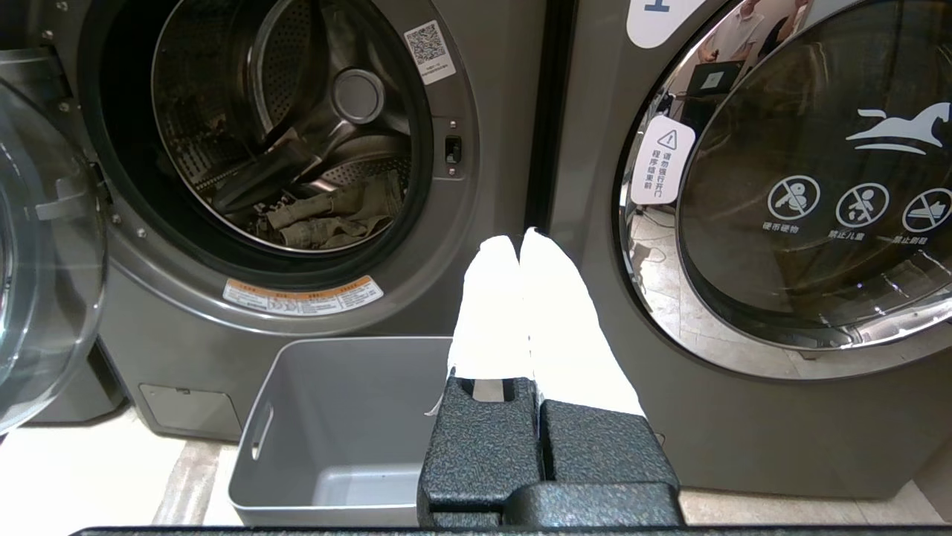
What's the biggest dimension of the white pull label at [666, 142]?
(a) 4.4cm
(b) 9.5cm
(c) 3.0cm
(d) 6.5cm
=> b
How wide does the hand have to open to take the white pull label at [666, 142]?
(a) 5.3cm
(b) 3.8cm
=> a
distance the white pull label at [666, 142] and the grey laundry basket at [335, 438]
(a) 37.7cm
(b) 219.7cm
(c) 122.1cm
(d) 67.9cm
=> d
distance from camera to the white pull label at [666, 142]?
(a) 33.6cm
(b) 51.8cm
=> b
